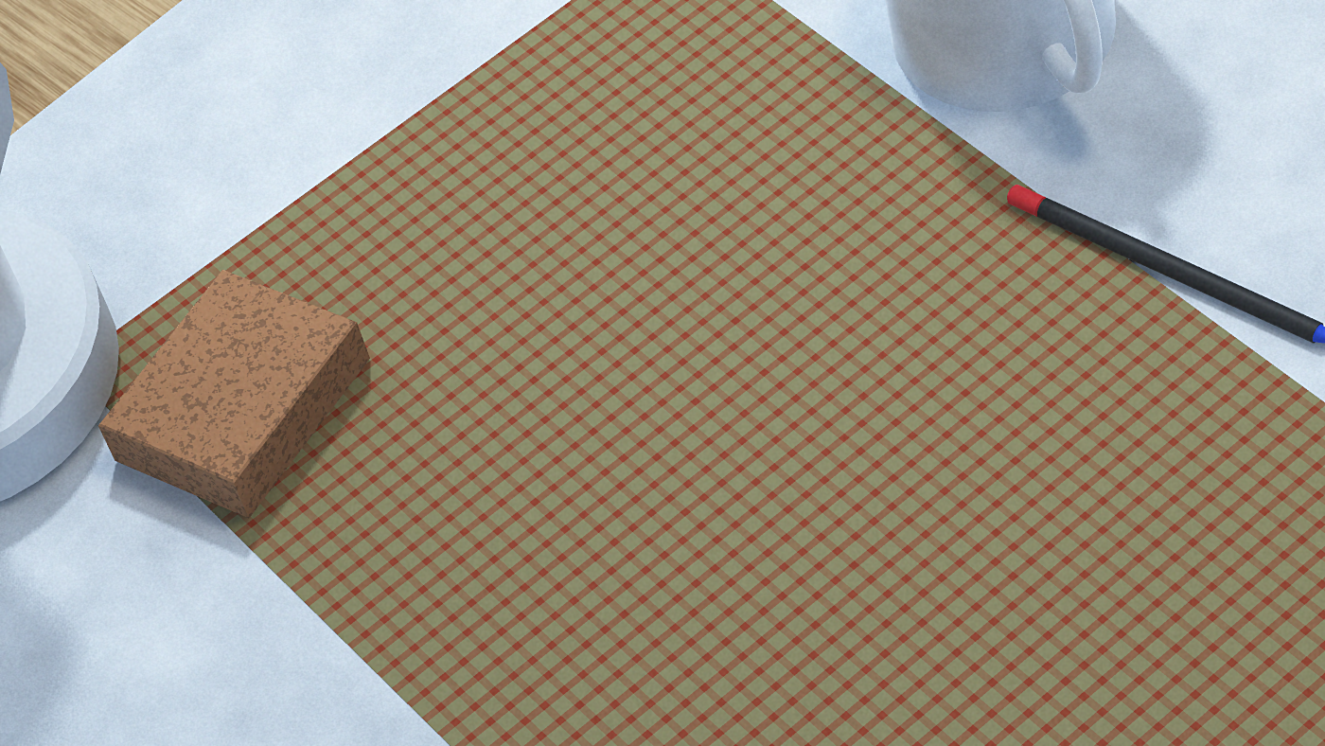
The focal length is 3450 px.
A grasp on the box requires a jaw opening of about 0.07 meters.
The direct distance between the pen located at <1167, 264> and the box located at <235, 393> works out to 0.36 meters.
